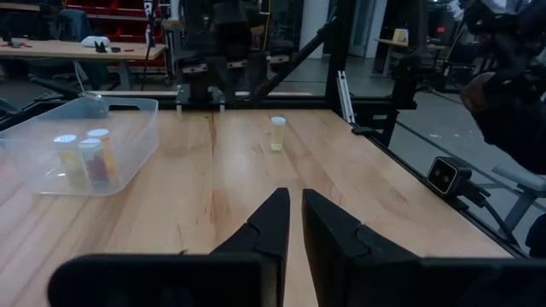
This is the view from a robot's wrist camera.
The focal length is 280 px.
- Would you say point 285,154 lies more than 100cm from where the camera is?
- no
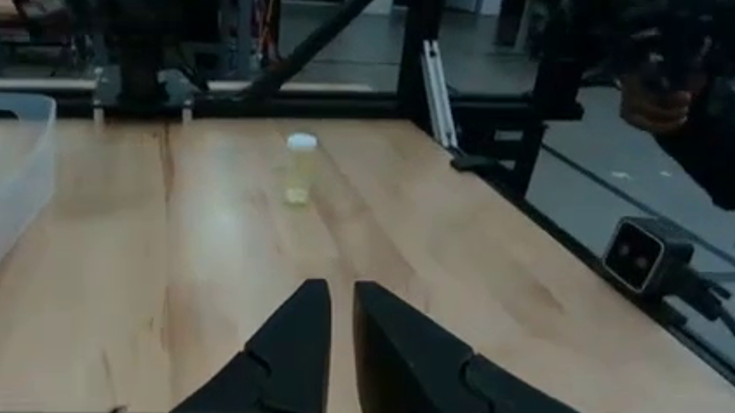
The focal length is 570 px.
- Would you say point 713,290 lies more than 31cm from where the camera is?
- yes
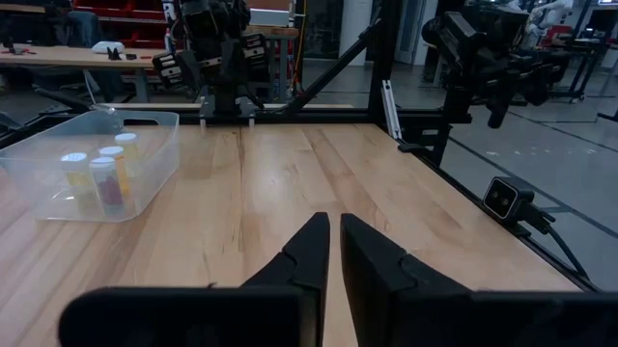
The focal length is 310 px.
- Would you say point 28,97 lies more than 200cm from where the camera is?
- yes
